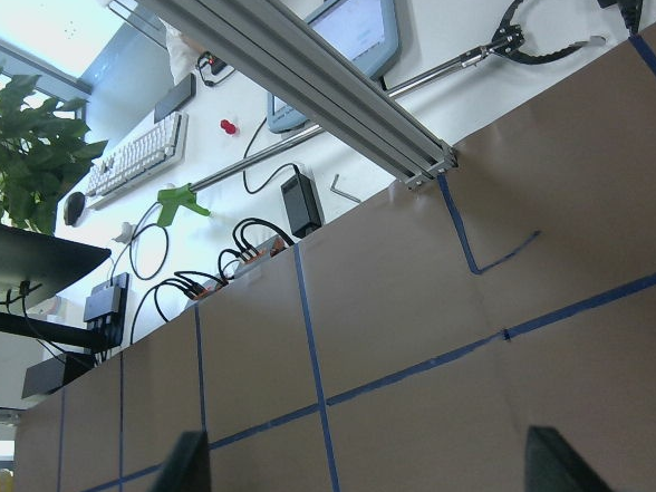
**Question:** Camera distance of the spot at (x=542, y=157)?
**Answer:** 21.7 in.

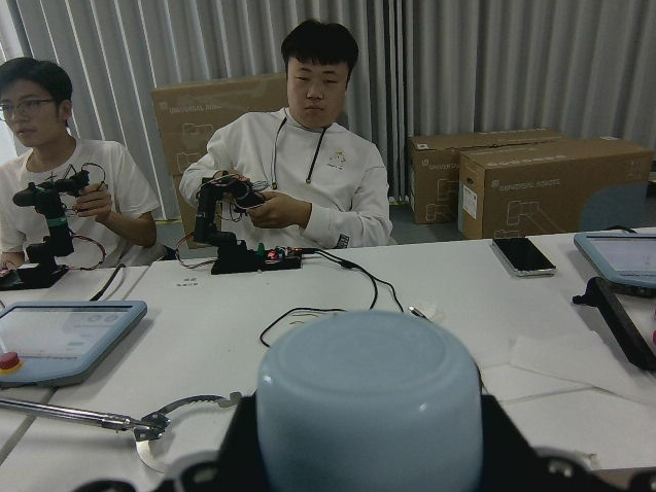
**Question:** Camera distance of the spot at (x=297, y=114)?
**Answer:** 53.0 in.

